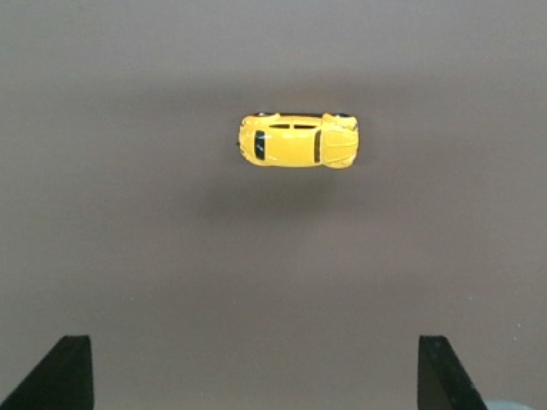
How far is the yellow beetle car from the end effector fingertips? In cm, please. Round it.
Distance is 31 centimeters.
